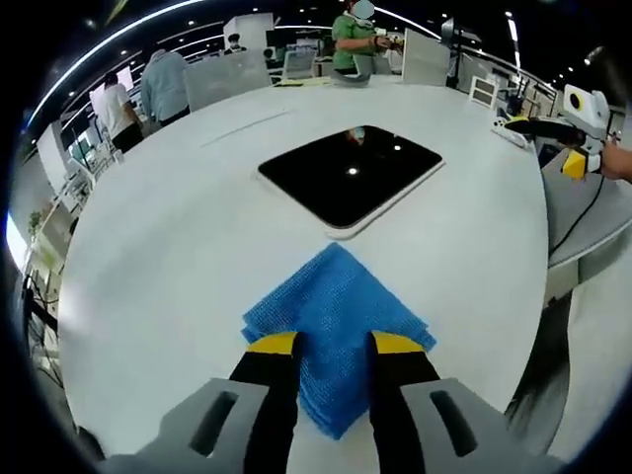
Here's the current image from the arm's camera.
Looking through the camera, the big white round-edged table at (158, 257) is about 176 millimetres away.
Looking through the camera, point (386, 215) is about 200 millimetres away.
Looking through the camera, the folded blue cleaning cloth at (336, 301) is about 134 millimetres away.
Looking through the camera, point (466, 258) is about 165 millimetres away.
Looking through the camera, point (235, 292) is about 153 millimetres away.
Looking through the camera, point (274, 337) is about 100 millimetres away.
